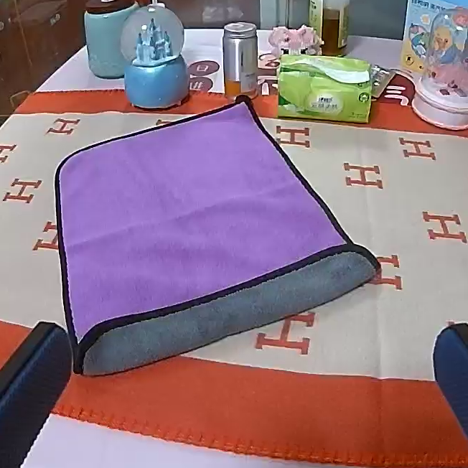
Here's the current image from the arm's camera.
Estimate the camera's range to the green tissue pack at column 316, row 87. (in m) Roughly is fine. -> It's about 0.59m away.
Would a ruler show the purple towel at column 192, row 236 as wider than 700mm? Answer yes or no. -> No
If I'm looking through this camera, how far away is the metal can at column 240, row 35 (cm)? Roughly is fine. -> Roughly 61cm from the viewpoint.
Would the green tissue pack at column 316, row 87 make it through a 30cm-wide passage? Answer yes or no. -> Yes
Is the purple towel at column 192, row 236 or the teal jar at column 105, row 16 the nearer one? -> The nearer one is the purple towel.
